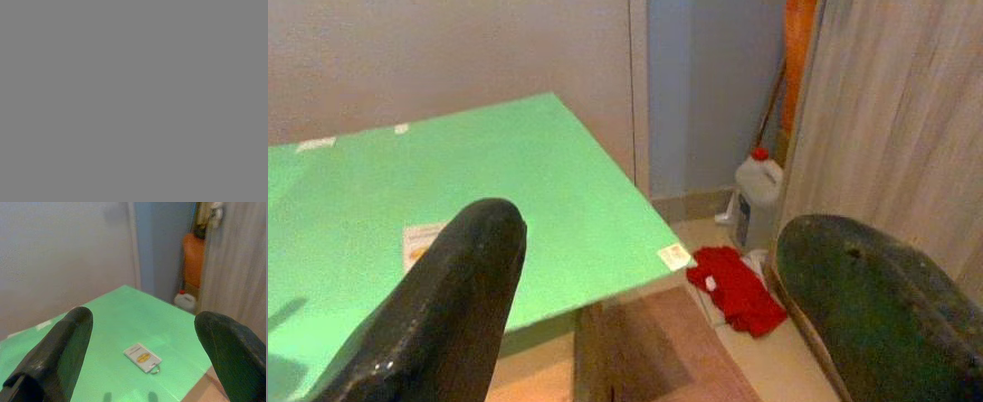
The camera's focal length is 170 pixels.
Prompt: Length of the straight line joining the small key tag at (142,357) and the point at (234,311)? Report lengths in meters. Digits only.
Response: 0.626

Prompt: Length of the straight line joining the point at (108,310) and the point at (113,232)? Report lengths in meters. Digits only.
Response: 0.494

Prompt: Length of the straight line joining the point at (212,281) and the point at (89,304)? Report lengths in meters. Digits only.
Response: 0.620

